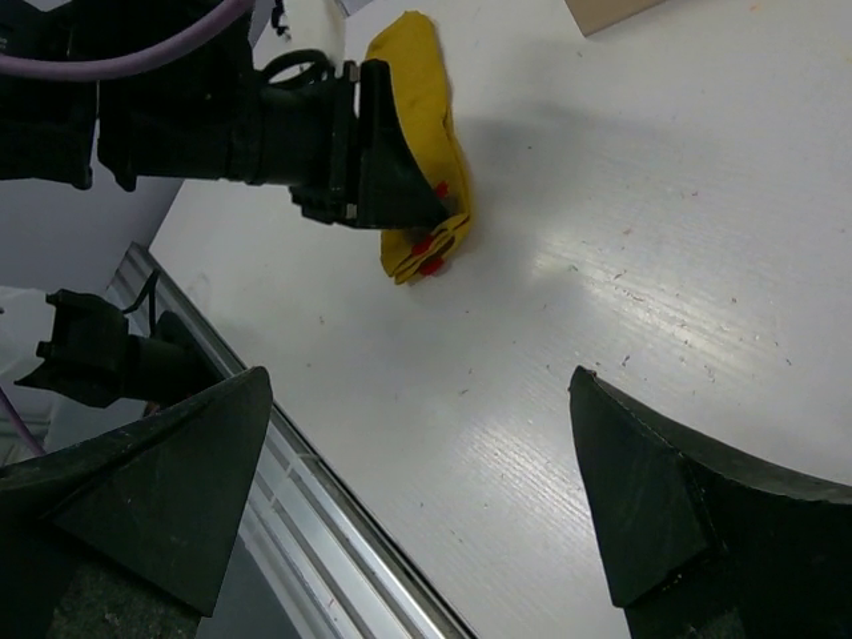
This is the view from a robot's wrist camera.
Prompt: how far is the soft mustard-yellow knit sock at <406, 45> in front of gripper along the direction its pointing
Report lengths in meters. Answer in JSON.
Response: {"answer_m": 0.426}

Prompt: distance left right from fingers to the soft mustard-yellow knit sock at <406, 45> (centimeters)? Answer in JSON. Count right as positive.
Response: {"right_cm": -2.6}

